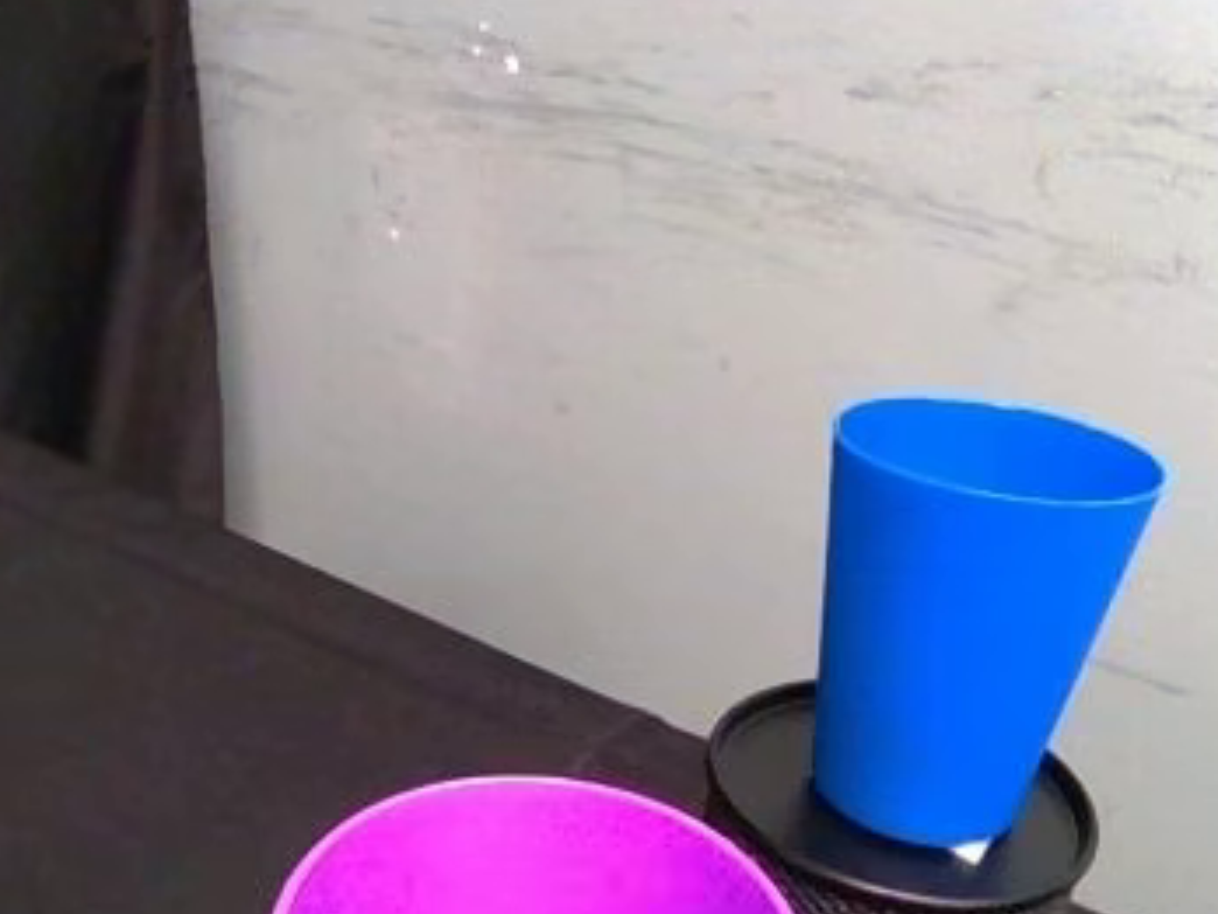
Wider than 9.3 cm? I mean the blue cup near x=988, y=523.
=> Nope.
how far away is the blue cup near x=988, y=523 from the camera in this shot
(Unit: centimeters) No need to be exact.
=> 25
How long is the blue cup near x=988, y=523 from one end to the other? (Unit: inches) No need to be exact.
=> 4
